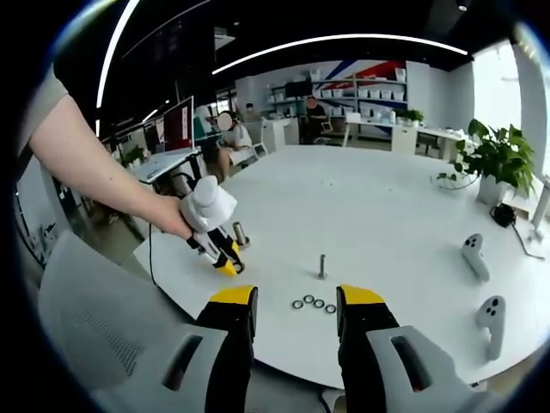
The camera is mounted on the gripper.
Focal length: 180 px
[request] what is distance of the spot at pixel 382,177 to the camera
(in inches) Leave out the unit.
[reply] 26.2
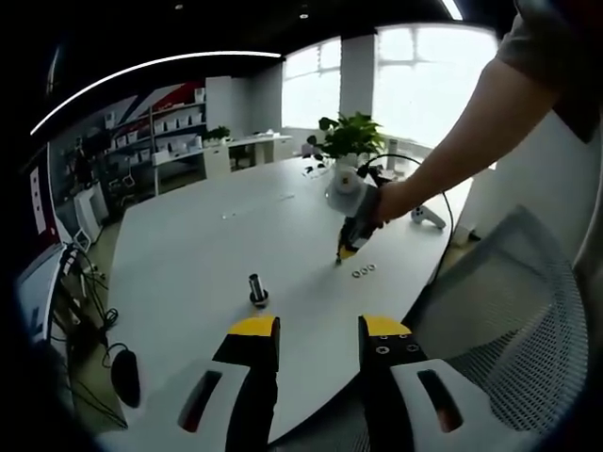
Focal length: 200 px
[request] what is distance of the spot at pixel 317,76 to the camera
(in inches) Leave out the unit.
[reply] 125.4
